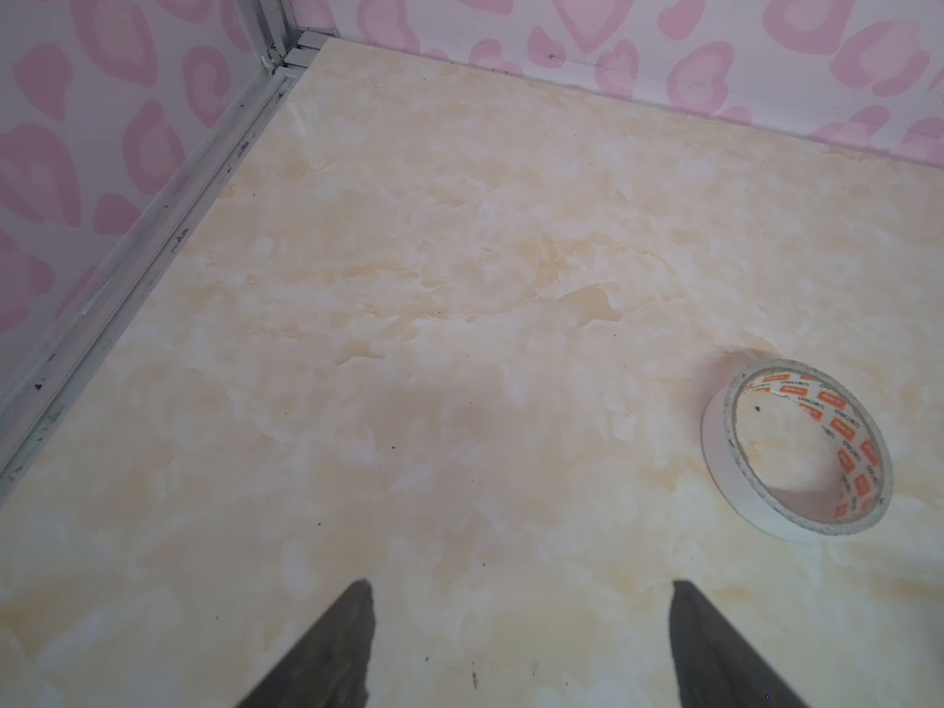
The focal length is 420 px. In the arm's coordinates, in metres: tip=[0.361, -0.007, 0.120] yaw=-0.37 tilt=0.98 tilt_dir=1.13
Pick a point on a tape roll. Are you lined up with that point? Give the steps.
Tape roll: at (803, 518)
Where the gripper would land if it went straight down: (491, 611)
Gap right in the image ~ 0.149 m
Gap up in the image ~ 0.035 m
Image right, in the arm's axes = (cos(yaw), sin(yaw)) = (cos(-0.37), sin(-0.37)) = (0.932, -0.362)
Image up, in the arm's axes = (-sin(yaw), cos(yaw)) = (0.362, 0.932)
Move = gap right * image right + gap up * image up = 0.149 * (0.932, -0.362) + 0.035 * (0.362, 0.932) = (0.152, -0.021) m
Target = tip + move = (0.361, -0.007) + (0.152, -0.021) = (0.513, -0.028) m
Distance to move = sqrt(0.152**2 + (-0.021)**2) = 0.153 m
Lined up (within 0.02 m)? 0.153 >= 0.02, so no
